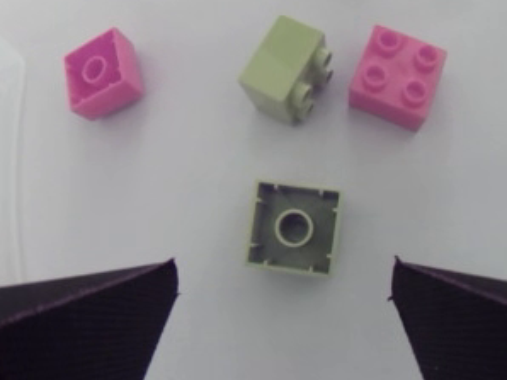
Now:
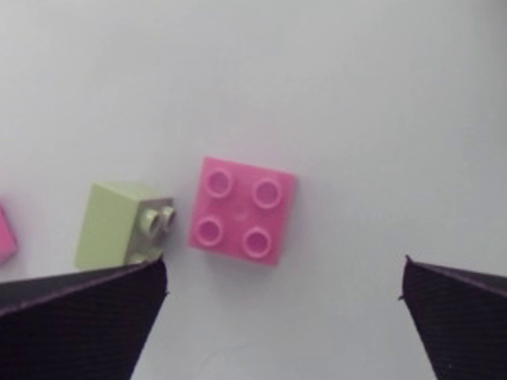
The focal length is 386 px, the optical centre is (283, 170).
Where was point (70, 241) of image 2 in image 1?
[210, 92]
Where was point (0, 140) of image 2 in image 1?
[153, 4]
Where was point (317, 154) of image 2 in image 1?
[454, 55]
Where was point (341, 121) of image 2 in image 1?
[473, 37]
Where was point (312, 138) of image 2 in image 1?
[451, 43]
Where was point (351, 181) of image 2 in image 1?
[479, 81]
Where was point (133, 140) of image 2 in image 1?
[299, 17]
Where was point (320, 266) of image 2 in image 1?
[451, 144]
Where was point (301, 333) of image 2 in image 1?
[427, 205]
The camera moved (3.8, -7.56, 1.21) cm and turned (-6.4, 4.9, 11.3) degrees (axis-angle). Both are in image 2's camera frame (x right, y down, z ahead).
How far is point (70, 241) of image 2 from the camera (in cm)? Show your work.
Same point in image 1: (210, 92)
Lens distortion: too large to triangulate
Depth by eye ~ 14.8 cm
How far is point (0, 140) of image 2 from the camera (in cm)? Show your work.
Same point in image 1: (153, 4)
Lens distortion: too large to triangulate
Depth by eye ~ 15.3 cm
